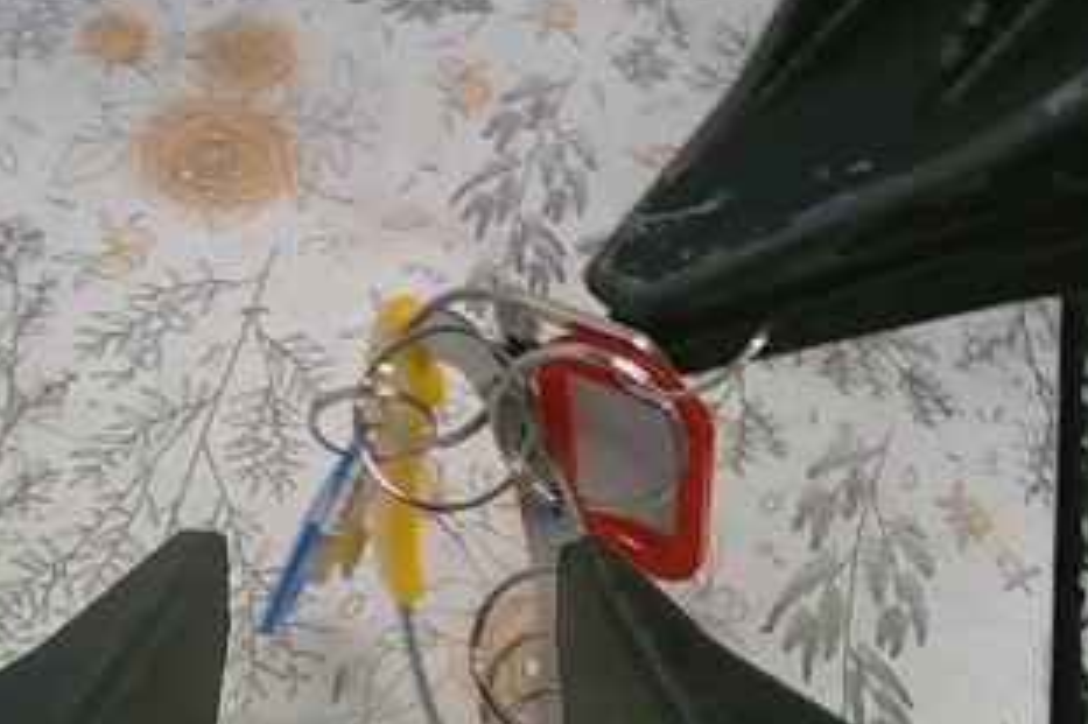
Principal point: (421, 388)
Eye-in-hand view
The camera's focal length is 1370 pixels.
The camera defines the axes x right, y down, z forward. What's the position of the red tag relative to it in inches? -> (1.0, 0.4, 6.0)
